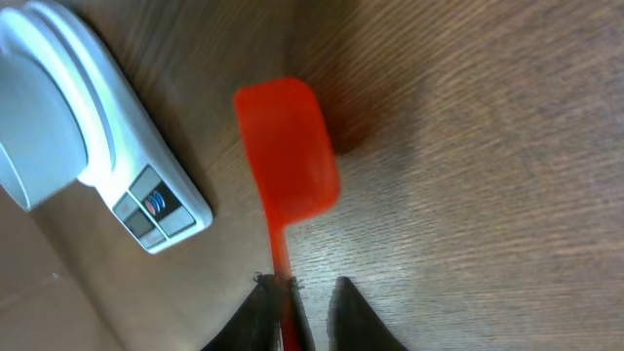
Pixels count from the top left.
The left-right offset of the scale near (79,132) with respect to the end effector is 0.17 m left.
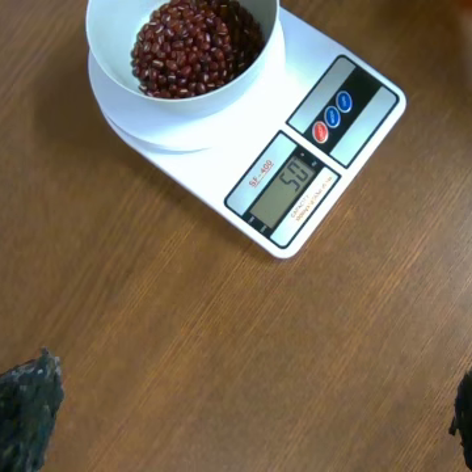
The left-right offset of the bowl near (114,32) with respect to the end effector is 0.10 m left.
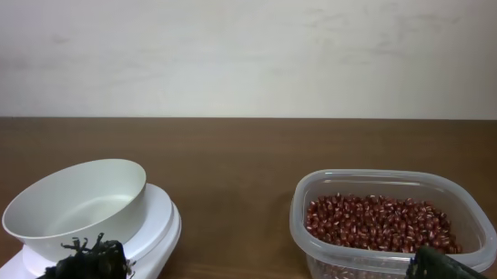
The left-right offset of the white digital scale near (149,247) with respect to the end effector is 0.12 m left.
